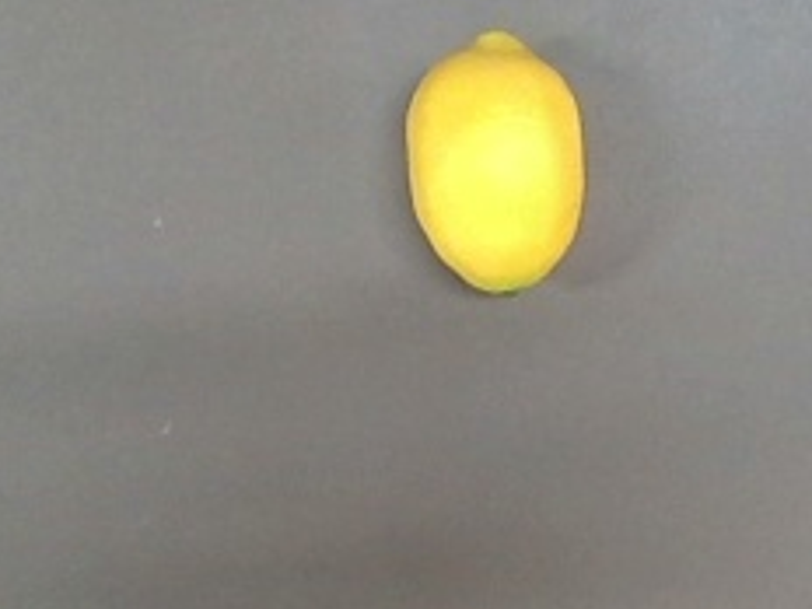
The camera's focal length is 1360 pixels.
### Planning a pinch grasp: is the lemon narrower than the 1 inch finger gap?
Options: Yes | No
No

